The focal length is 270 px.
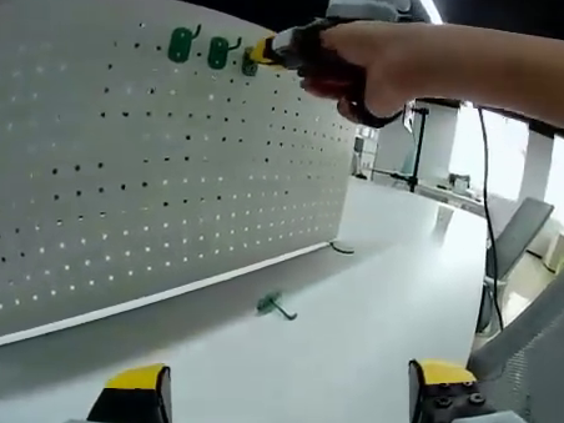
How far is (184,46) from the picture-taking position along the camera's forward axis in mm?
243

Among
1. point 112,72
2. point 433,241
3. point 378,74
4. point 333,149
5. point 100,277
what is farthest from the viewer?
point 433,241

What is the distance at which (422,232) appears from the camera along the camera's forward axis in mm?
812

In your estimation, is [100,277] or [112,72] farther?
[100,277]

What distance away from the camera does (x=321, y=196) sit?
20.24 inches

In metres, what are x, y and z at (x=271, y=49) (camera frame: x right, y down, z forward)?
(-0.012, -0.180, 0.251)

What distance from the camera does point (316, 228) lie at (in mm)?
535

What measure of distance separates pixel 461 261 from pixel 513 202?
5306 millimetres

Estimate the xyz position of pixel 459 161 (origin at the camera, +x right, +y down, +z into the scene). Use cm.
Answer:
(354.1, -111.9, 438.8)

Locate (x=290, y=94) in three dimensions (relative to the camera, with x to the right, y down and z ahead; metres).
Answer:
(0.011, -0.181, 0.378)

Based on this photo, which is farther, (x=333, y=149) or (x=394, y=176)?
(x=394, y=176)

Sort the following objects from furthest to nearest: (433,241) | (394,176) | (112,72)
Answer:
(394,176) > (433,241) > (112,72)

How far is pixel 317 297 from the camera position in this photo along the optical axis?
37.3 centimetres

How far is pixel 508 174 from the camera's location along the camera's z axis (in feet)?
12.730

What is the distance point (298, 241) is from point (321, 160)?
0.522 ft

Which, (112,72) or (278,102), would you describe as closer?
(112,72)

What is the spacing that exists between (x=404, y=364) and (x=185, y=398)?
24.2cm

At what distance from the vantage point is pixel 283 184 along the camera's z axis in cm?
42.7

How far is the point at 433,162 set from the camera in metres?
4.689

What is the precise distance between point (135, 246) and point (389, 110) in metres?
0.296

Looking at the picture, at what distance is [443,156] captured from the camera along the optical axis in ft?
15.021

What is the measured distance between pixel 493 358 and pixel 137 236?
1.538 ft

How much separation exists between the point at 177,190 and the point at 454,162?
5578 mm
